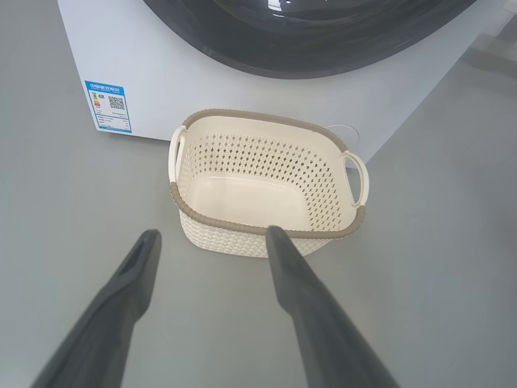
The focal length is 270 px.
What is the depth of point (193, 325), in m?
0.37
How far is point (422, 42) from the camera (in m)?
0.35
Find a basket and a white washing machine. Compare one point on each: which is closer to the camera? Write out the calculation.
Basket: pixel (258, 177), depth ≈ 54.3 cm
White washing machine: pixel (335, 63), depth ≈ 33.6 cm
Comparison: 33.6 < 54.3
Closer: white washing machine
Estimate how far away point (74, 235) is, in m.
0.42
